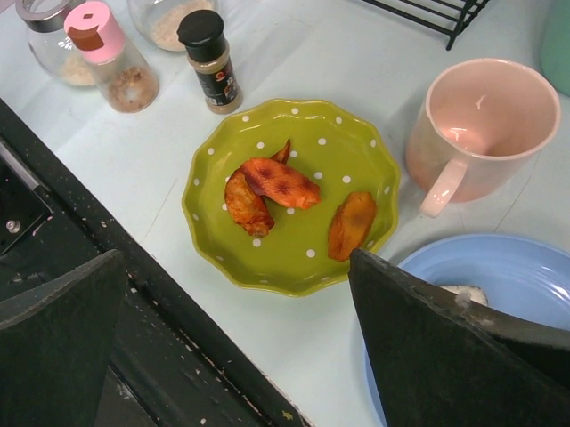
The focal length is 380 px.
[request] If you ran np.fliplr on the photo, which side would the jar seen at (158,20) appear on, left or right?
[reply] right
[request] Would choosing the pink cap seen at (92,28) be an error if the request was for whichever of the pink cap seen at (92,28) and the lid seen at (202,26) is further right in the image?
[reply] yes
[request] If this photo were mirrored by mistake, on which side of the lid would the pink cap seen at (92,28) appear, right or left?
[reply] right
